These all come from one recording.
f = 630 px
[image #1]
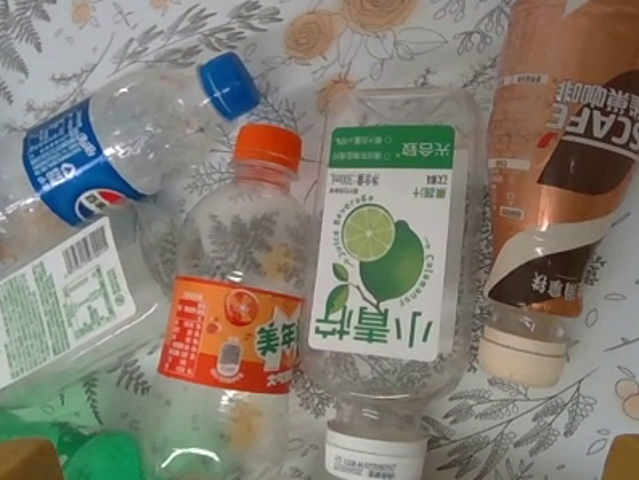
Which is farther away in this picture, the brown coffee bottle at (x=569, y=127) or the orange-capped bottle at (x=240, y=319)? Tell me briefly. It's the orange-capped bottle.
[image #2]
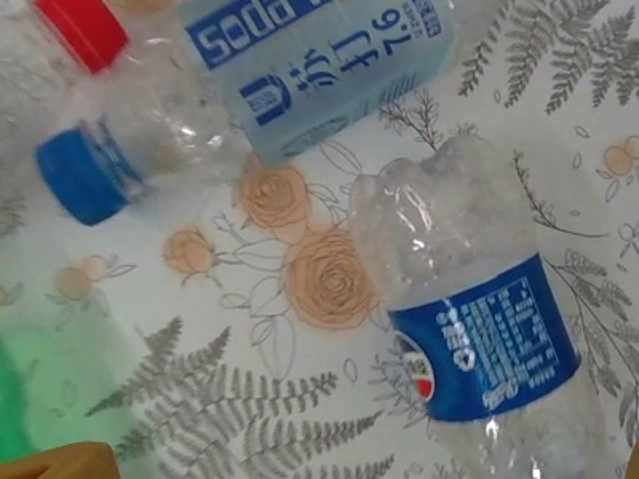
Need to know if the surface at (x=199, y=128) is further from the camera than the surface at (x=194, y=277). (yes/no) No.
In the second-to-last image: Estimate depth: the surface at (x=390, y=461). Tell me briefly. 23.6 cm or so.
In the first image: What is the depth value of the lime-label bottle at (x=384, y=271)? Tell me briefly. Its depth is about 24.9 cm.
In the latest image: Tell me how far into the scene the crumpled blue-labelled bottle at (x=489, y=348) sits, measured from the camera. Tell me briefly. That's 19.1 cm.
